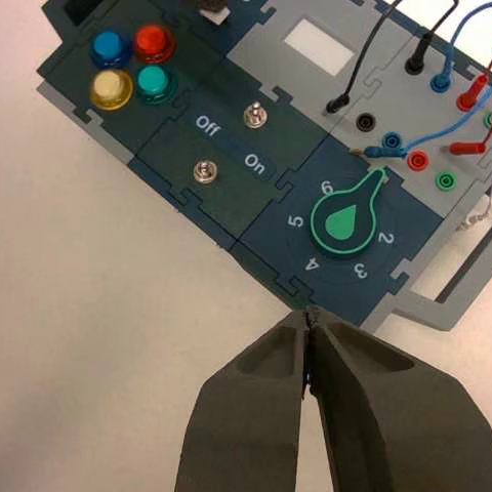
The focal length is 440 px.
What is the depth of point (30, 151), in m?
0.410
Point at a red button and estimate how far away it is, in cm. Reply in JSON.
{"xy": [153, 38], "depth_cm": 32.1}
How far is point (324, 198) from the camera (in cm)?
27.9
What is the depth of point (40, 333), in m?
0.380
